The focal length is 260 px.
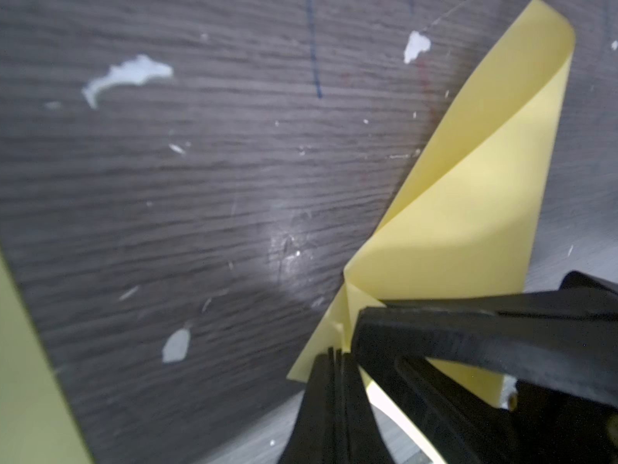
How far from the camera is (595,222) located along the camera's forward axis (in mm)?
169

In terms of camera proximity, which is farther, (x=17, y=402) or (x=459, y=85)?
(x=459, y=85)

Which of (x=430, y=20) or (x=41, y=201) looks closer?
(x=41, y=201)

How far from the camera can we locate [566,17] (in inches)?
3.79

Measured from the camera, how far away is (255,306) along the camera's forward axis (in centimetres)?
7.8

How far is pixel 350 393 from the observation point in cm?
7.4

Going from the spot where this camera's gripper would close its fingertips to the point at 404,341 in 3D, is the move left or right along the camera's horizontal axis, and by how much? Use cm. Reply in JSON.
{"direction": "right", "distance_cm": 2.0}

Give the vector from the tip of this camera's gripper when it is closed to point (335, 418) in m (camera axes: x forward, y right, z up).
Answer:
(-0.026, 0.001, 0.002)

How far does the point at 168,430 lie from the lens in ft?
0.255

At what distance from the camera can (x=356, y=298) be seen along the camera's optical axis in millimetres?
89

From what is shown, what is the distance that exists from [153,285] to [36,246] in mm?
21

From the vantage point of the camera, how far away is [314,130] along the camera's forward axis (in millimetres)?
69

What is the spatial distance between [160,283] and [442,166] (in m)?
0.095

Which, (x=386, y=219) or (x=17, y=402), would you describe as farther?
(x=386, y=219)

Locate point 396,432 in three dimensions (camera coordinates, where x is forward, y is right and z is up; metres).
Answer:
(0.134, 0.046, -0.097)

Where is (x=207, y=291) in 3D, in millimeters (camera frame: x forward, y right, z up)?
(70, -26, -15)

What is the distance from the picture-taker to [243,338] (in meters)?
0.079

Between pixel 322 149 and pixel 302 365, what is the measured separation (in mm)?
68

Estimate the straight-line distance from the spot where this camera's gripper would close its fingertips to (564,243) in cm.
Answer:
17.4

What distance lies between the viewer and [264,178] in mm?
68

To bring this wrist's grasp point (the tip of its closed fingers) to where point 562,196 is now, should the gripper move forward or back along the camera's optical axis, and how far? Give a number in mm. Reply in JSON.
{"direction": "forward", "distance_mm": 41}

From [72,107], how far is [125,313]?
4.2 cm

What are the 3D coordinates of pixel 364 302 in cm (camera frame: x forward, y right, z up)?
(8.9, 2.0, -2.3)

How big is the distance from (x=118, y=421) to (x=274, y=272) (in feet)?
0.172

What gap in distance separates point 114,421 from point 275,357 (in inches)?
1.66
